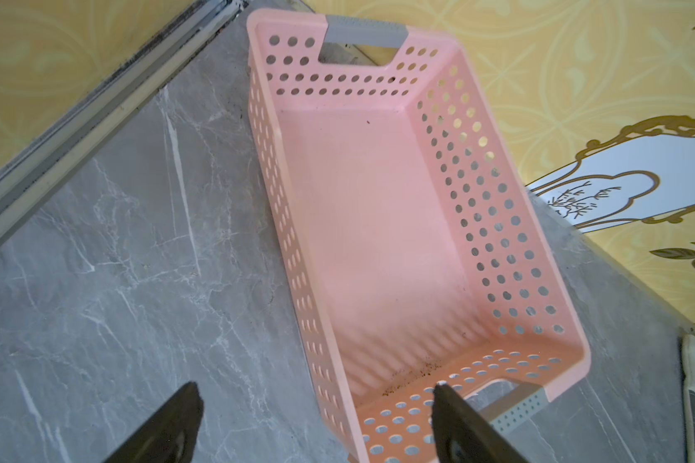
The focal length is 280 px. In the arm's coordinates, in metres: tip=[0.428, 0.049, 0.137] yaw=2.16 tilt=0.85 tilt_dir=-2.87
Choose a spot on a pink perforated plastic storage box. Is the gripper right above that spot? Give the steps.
Pink perforated plastic storage box: pixel (430, 295)
Spot straight below the gripper: (253, 367)
Offset right in the image ≈ 0.174 m
Offset up in the image ≈ 0.058 m
Image right, in the arm's axes = (cos(yaw), sin(yaw)) = (cos(2.16), sin(2.16)) = (-0.556, 0.831)
Image up, in the arm's axes = (-sin(yaw), cos(yaw)) = (-0.831, -0.556)
Move = offset right * image right + offset up * image up = 0.174 * (-0.556, 0.831) + 0.058 * (-0.831, -0.556) = (-0.145, 0.112) m
Target = tip + move = (0.428, 0.049) + (-0.145, 0.112) = (0.283, 0.161) m
Distance to move = sqrt((-0.145)^2 + 0.112^2) = 0.183 m
Lined up (within 0.02 m)? 0.183 >= 0.02, so no
